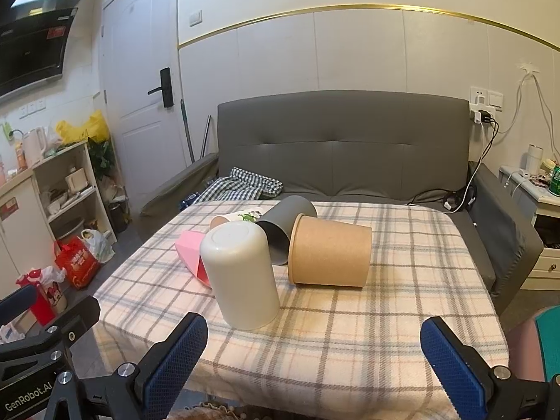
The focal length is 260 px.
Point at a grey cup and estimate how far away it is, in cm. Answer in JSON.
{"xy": [277, 222], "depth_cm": 32.7}
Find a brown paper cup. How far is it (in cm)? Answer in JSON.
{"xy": [330, 252], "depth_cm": 27.2}
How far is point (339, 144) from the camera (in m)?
0.999
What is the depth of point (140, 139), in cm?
136.8
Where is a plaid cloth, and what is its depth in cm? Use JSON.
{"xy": [341, 355], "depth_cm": 22.8}
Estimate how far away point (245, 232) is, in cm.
23.7
